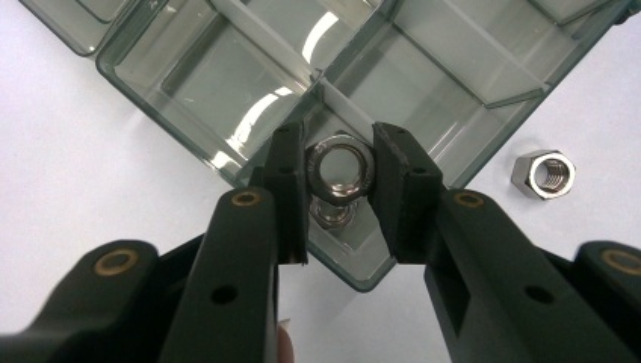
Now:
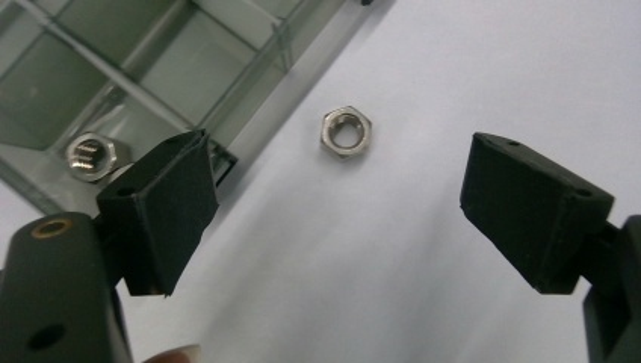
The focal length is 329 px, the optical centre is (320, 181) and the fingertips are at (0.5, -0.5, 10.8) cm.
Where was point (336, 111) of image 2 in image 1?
[547, 154]
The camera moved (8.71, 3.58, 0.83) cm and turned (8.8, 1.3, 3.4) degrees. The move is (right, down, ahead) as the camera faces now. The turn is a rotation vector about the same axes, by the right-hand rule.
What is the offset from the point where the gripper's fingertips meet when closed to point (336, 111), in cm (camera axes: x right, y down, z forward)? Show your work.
Match in image 1: (547, 154)
Lens distortion: small
Without the rotation = (547, 154) rotated by (-8.8, -1.3, -3.4) degrees = (535, 192)
Parallax in x = 535 − 336 = 199 px
Pixels from centre = 535 − 320 = 215 px
Depth = (focal length × move right − pixels from centre × move ahead) ÷ parallax = (329 × 8.71 − 215 × 0.83) ÷ 199 = (2865.59 − 178.45) ÷ 199 = 2687.14 ÷ 199 = 13.5 cm
Right of the camera = (x − centre x) × depth ÷ focal length = (336 − 320) × 13.5 ÷ 329 = 0.7 cm
Down from the camera = (y − centre y) × depth ÷ focal length = (111 − 181) × 13.5 ÷ 329 = -2.9 cm
From the fingertips = (right, down, depth) − fingertips = (0.7, -2.9, 13.5) − (0.5, -0.5, 10.8) = (0.2, -2.4, 2.7) cm
Would the fingertips close on that exact spot? no
